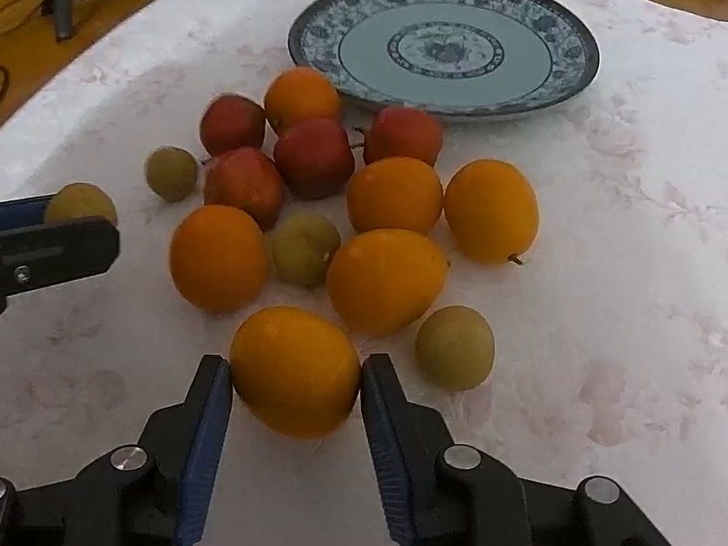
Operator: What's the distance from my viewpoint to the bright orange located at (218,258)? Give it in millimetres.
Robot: Roughly 149 millimetres.
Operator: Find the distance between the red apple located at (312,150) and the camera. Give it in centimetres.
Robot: It's roughly 17.7 centimetres from the lens.
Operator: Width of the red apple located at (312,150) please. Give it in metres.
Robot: My estimate is 0.028 metres.
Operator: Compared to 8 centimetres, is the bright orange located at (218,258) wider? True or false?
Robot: false
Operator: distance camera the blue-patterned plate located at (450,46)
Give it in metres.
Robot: Its depth is about 0.247 metres.
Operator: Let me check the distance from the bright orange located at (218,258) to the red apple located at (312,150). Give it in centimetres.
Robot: I get 5.7 centimetres.
